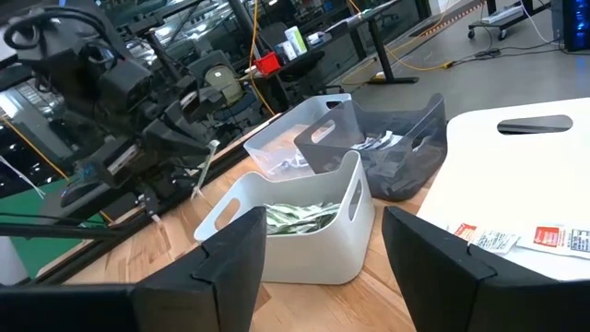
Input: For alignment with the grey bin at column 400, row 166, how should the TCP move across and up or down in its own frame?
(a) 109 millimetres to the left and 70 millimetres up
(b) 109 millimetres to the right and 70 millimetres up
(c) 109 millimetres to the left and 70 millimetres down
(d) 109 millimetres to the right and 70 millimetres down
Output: (d)
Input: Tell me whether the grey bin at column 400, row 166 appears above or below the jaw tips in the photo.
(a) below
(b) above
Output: (b)
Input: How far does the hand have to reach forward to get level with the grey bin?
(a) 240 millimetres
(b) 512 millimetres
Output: (a)
